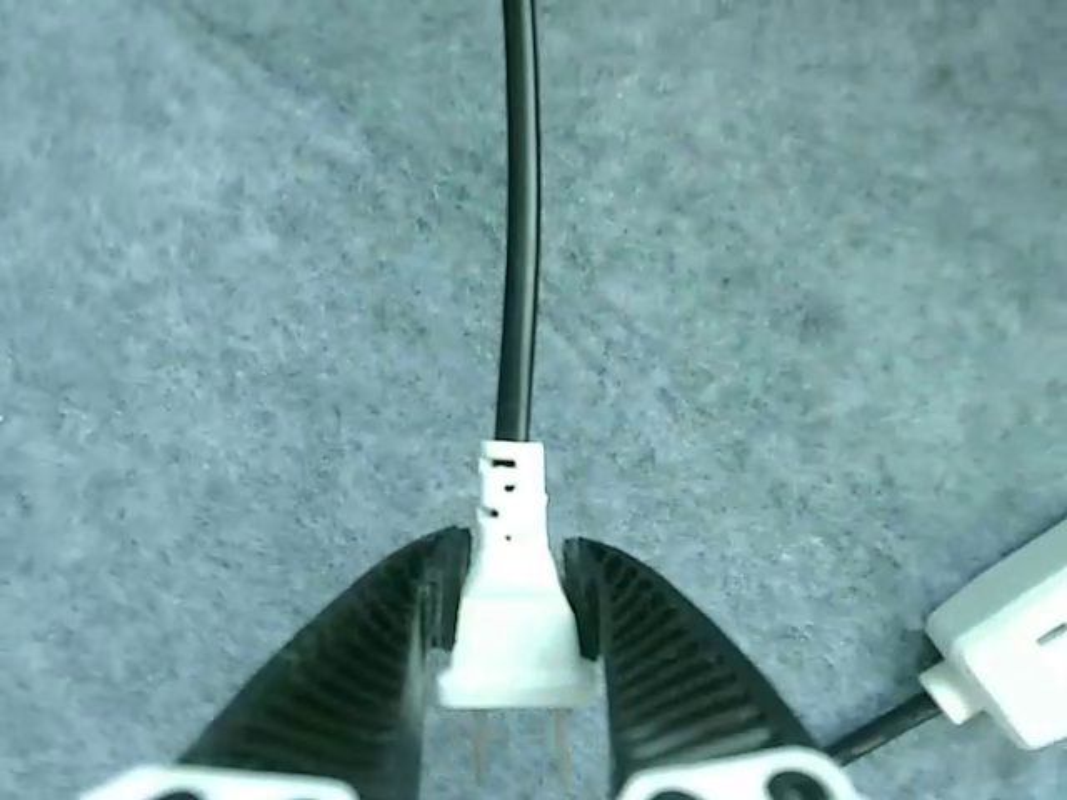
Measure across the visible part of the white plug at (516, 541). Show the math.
Actual size ≈ 3.9 cm
Edges: (516, 442), (516, 707)
Size in the image = 707 - 442 = 265 px
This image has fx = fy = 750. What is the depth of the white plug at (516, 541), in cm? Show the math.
Distance from the camera = focal length × actual size / size in the image = 750 × 3.9 / 265 = 11.0 cm
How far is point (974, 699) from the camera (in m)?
0.155
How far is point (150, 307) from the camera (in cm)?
17.4
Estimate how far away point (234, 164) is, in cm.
17.1
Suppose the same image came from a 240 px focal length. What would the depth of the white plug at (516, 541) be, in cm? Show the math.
Distance from the camera = focal length × actual size / size in the image = 240 × 3.9 / 265 = 3.5 cm
